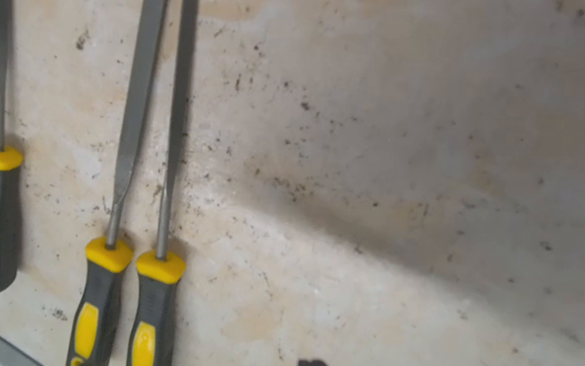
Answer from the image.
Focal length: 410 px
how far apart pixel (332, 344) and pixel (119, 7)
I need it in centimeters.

A string stretched from pixel (332, 344) to pixel (119, 7) would measure 12 centimeters.

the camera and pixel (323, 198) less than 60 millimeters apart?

no

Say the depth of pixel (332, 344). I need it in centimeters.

Relative to the camera, pixel (332, 344) sits at a depth of 15 centimeters.

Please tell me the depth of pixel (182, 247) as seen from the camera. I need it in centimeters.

Pixel (182, 247) appears at a camera distance of 15 centimeters.

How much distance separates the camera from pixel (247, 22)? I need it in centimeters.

From the lens, pixel (247, 22) is about 11 centimeters away.

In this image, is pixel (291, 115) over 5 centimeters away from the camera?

yes

